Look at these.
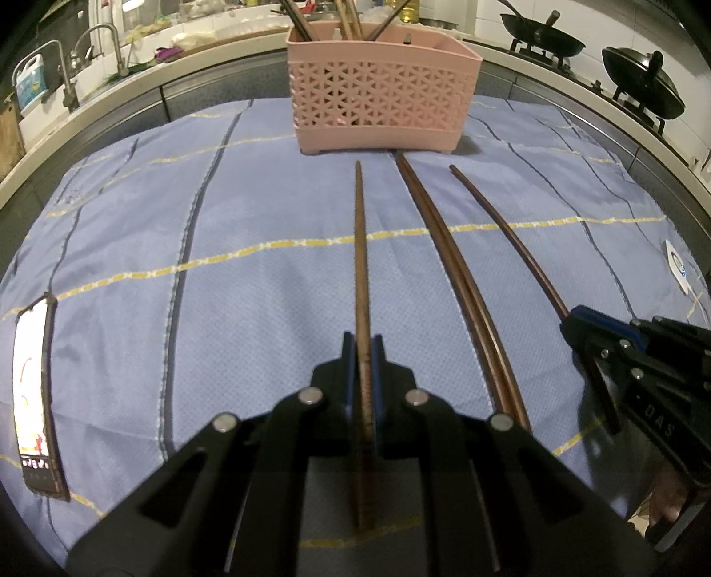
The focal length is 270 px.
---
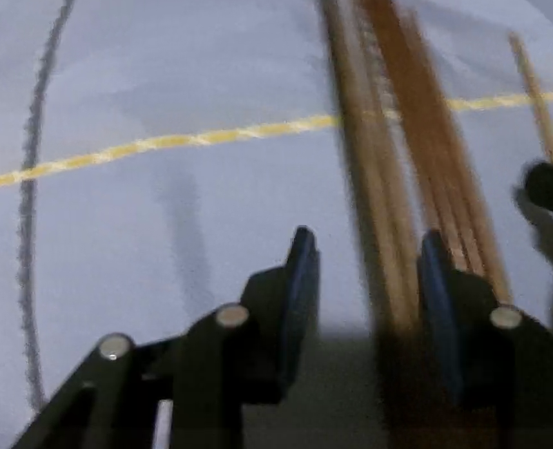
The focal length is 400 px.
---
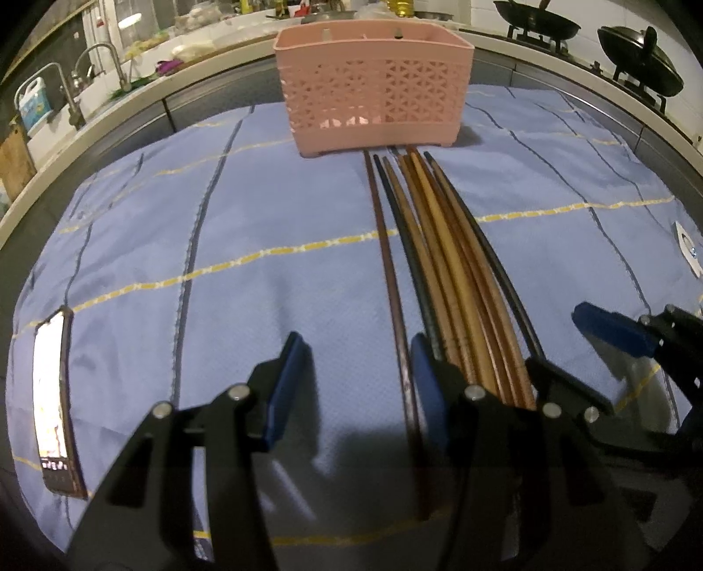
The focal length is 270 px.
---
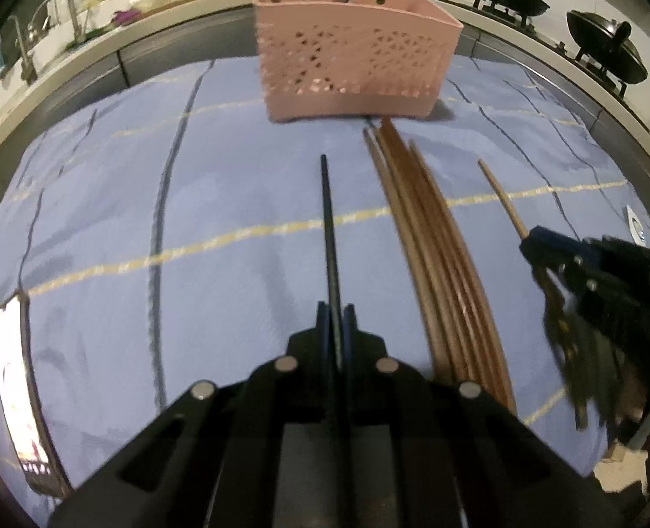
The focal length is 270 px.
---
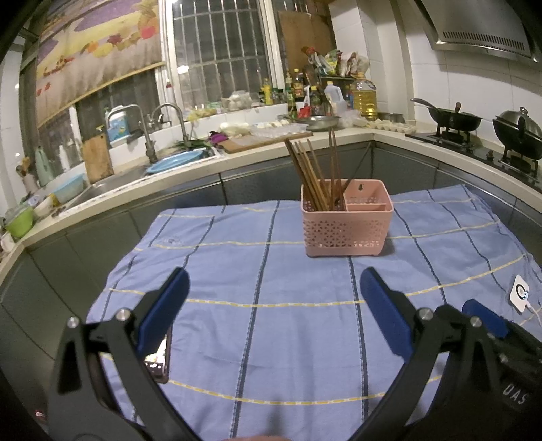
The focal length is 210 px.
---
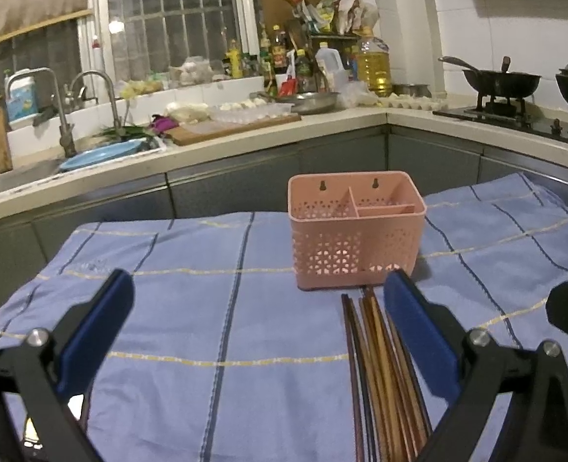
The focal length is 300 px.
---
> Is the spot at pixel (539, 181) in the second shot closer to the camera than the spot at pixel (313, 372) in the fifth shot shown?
Yes.
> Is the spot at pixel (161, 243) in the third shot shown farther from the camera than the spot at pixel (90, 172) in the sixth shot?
No.
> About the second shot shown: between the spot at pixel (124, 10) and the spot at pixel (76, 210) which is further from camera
The spot at pixel (124, 10).
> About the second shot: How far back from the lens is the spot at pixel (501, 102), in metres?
~0.163 meters.
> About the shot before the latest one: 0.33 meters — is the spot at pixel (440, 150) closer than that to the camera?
No.
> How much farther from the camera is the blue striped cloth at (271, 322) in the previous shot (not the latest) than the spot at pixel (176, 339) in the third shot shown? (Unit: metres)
0.157 meters.
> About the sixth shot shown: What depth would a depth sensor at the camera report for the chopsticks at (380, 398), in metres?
~0.238 meters.
